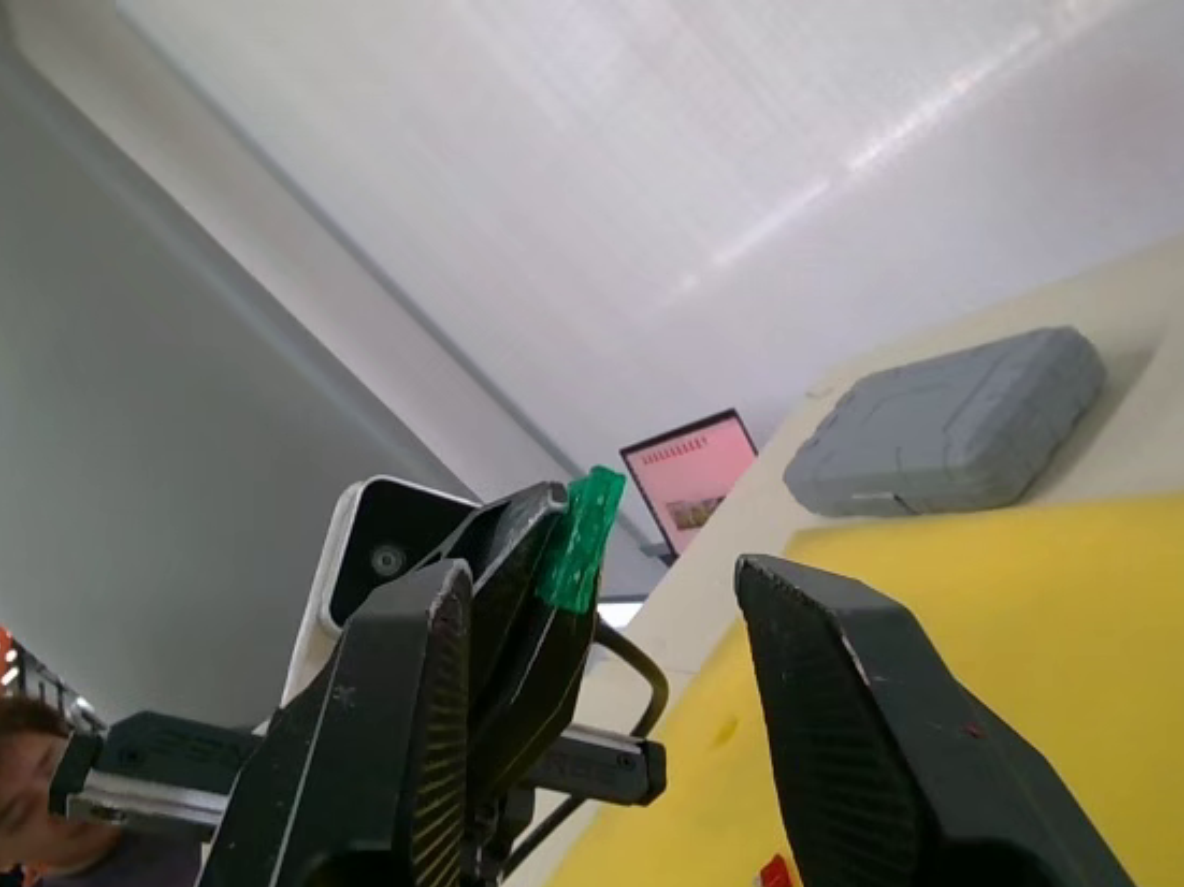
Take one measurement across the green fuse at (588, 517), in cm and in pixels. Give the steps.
Actual span ≈ 2.0 cm
Opposite edges: (561, 608), (604, 467)
Apparent span = √((604 − 561)² + (608 − 467)²) = 147 px
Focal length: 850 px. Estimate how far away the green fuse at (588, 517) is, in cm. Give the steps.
Depth = focal length × actual span / apparent span = 850 × 2.0 / 147 = 11.6 cm
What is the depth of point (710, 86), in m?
0.859
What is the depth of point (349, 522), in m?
0.202
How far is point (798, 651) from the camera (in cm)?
8.5
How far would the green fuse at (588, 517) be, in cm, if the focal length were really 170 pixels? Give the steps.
Depth = focal length × actual span / apparent span = 170 × 2.0 / 147 = 2.3 cm
